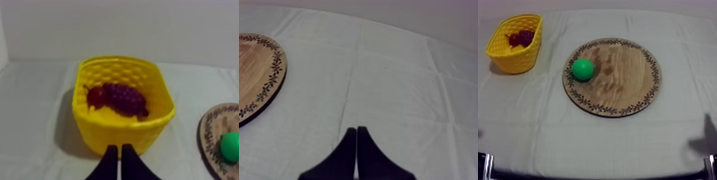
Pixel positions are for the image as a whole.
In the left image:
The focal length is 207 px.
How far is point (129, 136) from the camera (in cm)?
35.2
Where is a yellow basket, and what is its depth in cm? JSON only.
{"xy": [122, 131], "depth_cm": 34.2}
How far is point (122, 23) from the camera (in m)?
0.658
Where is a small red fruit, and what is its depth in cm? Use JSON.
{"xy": [95, 96], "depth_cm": 50.4}
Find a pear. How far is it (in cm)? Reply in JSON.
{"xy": [234, 146], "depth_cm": 37.8}
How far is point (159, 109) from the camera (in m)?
0.436
